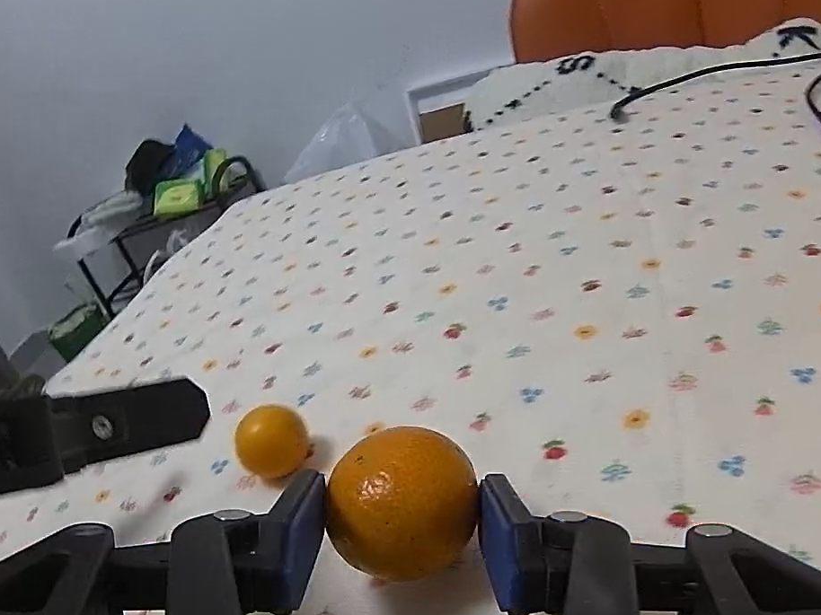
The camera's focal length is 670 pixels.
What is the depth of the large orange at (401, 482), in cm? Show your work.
True size ~ 3.2 cm
Edge pixels: (401, 426), (401, 579)
Size in pixels = 579 - 426 = 153 px
Depth = focal length * true size / size in pixels = 670 * 3.2 / 153 = 14.0 cm
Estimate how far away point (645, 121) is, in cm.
38.1
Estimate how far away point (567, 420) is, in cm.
19.8
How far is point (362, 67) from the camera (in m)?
1.645
